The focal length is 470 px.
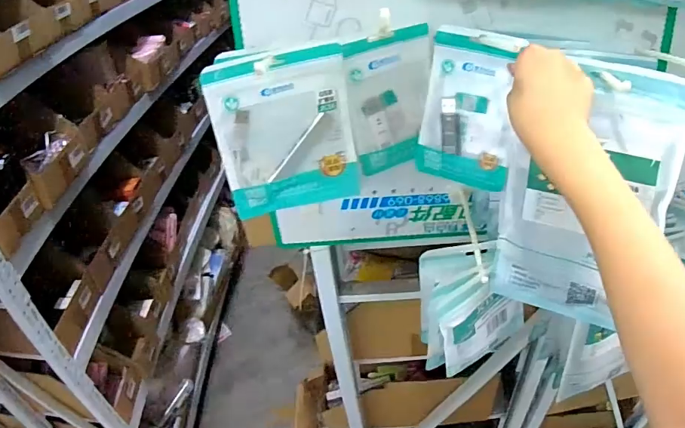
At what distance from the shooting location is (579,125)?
285 mm

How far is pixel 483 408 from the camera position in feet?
3.269

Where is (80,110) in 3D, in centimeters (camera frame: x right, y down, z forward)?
(-68.6, -27.1, 105.0)

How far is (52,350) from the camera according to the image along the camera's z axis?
0.842 metres

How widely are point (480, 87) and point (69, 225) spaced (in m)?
0.992

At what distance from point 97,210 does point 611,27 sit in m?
1.219

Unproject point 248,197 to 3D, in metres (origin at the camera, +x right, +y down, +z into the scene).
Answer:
(-0.087, -0.016, 0.425)

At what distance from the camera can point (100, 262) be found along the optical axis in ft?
3.643

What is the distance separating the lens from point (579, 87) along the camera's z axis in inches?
11.72

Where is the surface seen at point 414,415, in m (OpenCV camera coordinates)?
(0.154, 0.450, 0.963)

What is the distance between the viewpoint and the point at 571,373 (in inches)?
20.08

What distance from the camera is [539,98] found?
296mm

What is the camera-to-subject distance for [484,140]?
1.355 ft

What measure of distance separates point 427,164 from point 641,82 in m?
0.215

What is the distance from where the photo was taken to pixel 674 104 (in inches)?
11.69
